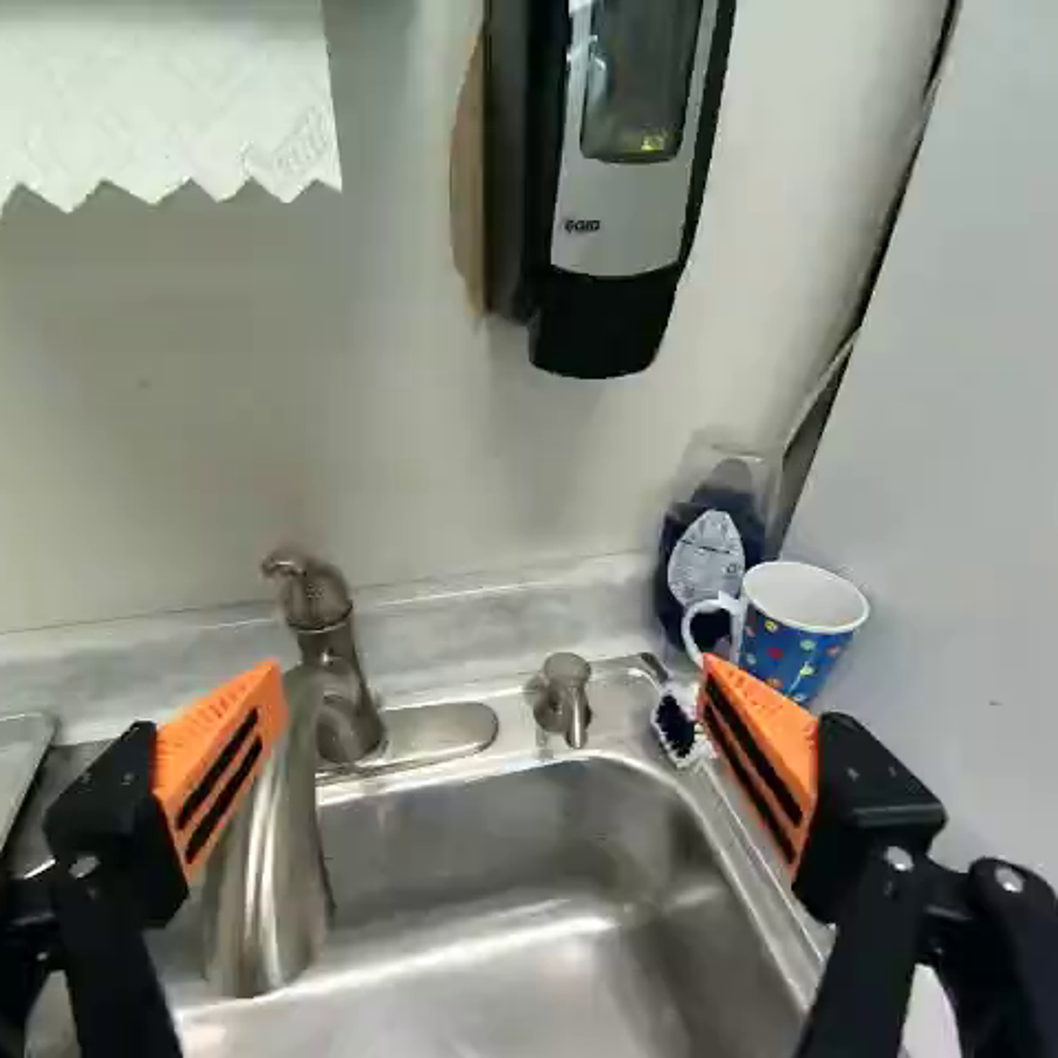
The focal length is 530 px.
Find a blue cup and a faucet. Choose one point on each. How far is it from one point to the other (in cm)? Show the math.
Blue cup: pixel (801, 616), depth ≈ 40.0 cm
Faucet: pixel (267, 898), depth ≈ 19.9 cm
Offset across the image ≈ 33.3 cm
Depth offset = 40.0 - 19.9 = 20.1 cm
Straight-line distance = √(offset across the image² + depth offset²) = √(33.3² + 20.1²) = 38.9 cm
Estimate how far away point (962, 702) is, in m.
0.34
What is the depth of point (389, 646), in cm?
51.7
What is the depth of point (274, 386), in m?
0.39
